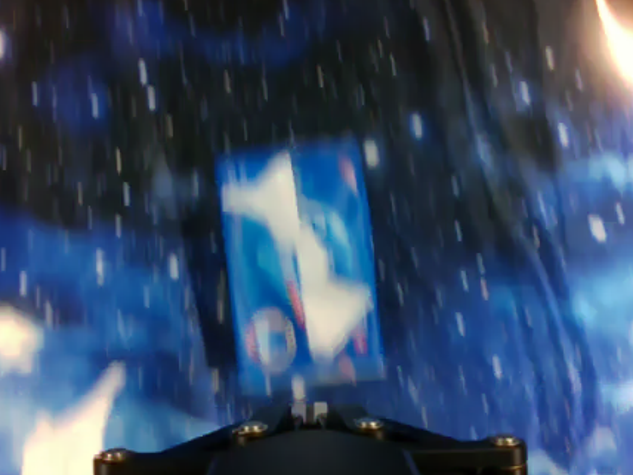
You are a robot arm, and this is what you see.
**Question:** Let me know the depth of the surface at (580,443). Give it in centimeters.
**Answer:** I'd estimate 43.5 cm.

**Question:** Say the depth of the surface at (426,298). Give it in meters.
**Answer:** The camera is 0.439 m from the surface at (426,298).

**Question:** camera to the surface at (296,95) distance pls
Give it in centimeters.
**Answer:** The surface at (296,95) sits about 44.7 cm away.

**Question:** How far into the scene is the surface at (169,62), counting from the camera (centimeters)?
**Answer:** Roughly 44.6 cm from the viewpoint.

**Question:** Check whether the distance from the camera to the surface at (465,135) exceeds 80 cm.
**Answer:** No.

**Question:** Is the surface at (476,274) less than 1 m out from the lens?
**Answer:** Yes.

